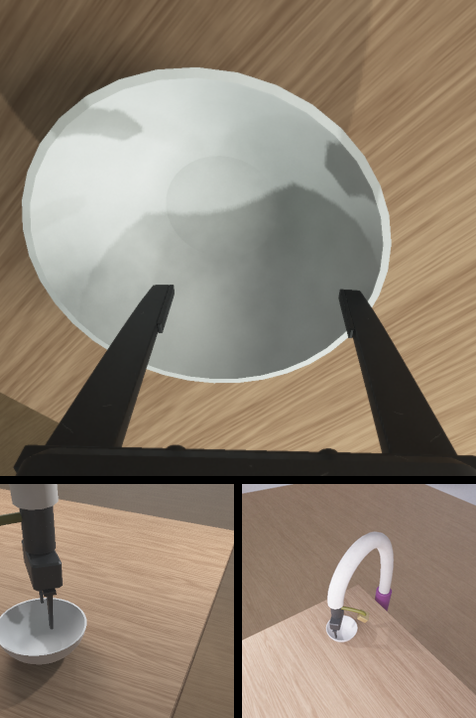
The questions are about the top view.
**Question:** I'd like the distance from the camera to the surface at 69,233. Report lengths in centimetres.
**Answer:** 17.3

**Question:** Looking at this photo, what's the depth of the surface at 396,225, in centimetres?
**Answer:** 19.4

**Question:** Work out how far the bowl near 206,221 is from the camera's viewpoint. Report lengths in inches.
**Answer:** 7.8

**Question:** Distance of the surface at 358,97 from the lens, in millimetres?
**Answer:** 164

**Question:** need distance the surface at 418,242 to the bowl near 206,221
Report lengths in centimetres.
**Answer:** 11.3

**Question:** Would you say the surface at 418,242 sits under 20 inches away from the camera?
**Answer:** yes

